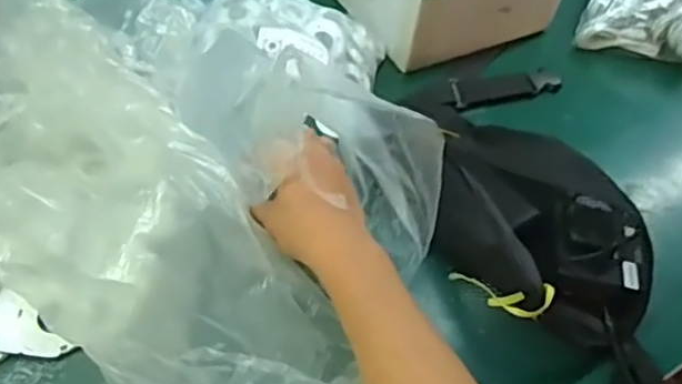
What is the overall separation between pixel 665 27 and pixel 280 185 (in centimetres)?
51.0

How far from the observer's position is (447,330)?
540 mm

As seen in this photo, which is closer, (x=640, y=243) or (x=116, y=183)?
(x=116, y=183)

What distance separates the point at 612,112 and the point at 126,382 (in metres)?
0.567

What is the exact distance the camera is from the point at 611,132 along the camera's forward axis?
705mm

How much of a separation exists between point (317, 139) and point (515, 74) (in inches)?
11.21

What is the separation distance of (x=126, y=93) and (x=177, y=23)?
0.119 meters

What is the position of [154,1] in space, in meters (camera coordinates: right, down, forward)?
(-0.163, -0.165, 0.569)

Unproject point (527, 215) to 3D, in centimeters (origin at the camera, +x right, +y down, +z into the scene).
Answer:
(15.7, 2.2, 57.4)

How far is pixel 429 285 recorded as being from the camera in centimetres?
55.1

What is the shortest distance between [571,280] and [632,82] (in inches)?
13.71

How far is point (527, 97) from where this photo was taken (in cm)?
71.3

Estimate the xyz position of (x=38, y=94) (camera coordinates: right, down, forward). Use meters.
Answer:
(-0.234, -0.075, 0.495)

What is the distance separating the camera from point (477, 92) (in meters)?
0.698

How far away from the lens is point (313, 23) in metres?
0.674

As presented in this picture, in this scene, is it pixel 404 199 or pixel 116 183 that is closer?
pixel 116 183

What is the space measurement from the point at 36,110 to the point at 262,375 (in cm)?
27.1

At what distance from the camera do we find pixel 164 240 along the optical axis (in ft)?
1.609

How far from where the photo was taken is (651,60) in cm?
79.7

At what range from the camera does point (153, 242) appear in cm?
48.7
